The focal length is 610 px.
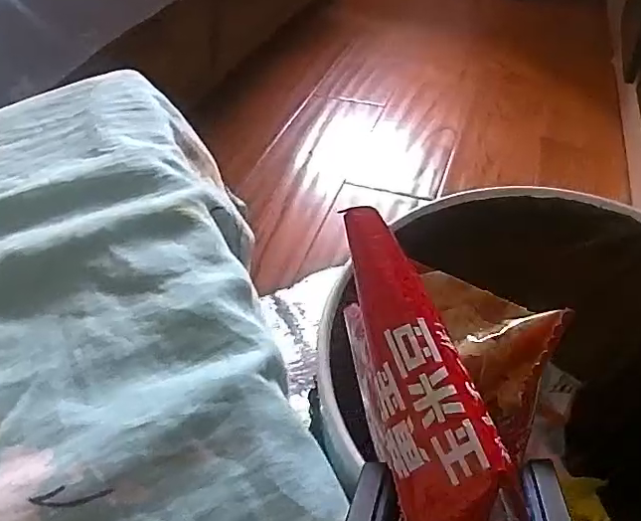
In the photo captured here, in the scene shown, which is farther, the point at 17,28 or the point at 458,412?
the point at 17,28

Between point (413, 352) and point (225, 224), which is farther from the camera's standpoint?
point (225, 224)

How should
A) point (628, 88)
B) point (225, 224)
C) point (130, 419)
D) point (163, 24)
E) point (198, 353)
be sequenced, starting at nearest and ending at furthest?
point (130, 419)
point (198, 353)
point (225, 224)
point (163, 24)
point (628, 88)

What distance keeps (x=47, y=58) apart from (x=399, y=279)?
73.2cm

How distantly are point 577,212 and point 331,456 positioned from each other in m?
0.177

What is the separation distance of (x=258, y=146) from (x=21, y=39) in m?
0.587

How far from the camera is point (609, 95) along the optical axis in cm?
137.4

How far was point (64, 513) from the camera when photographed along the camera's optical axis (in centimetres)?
15.7

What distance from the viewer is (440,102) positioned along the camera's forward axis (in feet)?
4.271

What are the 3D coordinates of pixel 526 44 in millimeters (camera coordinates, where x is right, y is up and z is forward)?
(542, 615, 1571)

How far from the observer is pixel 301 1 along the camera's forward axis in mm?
1492

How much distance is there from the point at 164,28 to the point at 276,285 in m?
0.471

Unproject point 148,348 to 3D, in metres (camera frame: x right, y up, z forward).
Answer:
(-0.059, -0.028, 0.201)

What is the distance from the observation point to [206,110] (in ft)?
4.115

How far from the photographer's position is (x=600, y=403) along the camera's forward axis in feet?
1.046

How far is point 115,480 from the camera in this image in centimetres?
16.4

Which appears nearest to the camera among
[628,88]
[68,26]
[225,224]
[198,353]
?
[198,353]

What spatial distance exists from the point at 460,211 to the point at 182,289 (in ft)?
0.445

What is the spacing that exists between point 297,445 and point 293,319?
1.273 ft

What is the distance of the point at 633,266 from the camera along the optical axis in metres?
0.281

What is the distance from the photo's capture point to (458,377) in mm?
90

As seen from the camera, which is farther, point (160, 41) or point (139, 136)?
point (160, 41)

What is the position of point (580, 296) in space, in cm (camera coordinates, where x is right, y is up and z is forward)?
(13.8, -1.8, 30.6)
